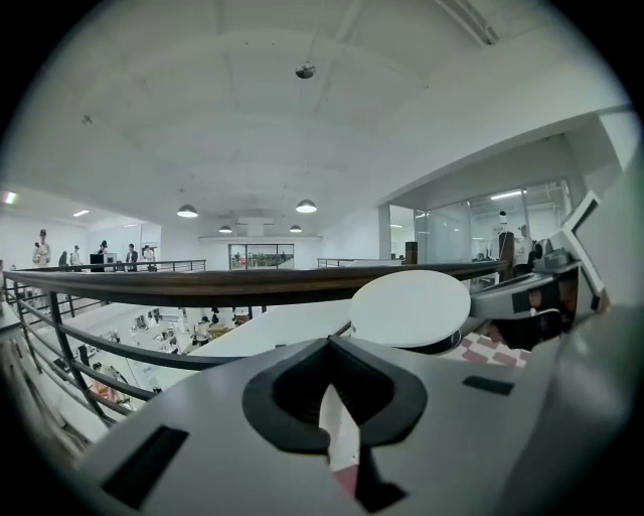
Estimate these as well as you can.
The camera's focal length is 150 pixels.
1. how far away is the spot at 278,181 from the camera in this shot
Its depth is about 4033mm.
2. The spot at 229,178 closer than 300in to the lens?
Yes.
